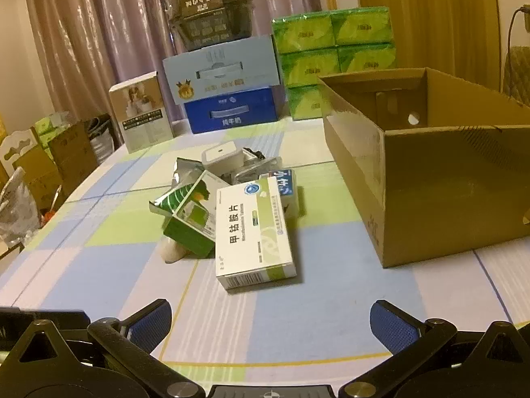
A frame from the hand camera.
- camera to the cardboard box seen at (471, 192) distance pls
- approx. 0.22m
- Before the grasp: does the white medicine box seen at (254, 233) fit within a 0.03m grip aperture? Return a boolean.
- false
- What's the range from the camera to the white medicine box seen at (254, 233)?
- approx. 0.29m
